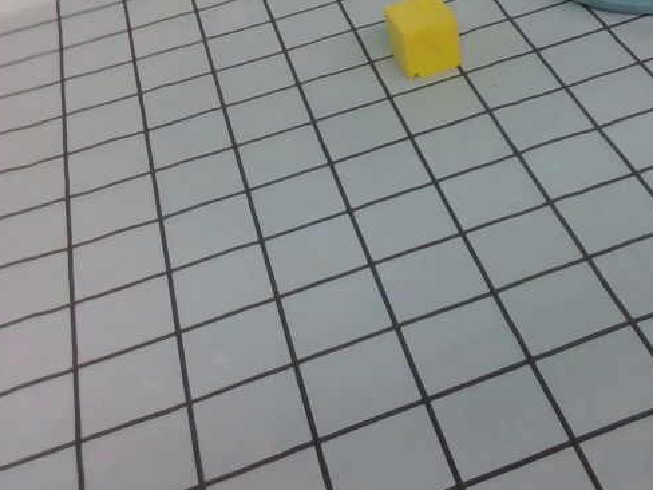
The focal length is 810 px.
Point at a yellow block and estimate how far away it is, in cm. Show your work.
Location: (422, 24)
Edge pixels: (391, 45), (456, 25)
Span in pixels = √((456 − 391)² + (45 − 25)²) = 68 px
Real span ≈ 4.2 cm
Distance = focal length × real span / span in pixels = 810 × 4.2 / 68 = 50.0 cm
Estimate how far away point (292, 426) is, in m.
0.34
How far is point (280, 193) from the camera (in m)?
0.44
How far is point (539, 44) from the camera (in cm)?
50.8
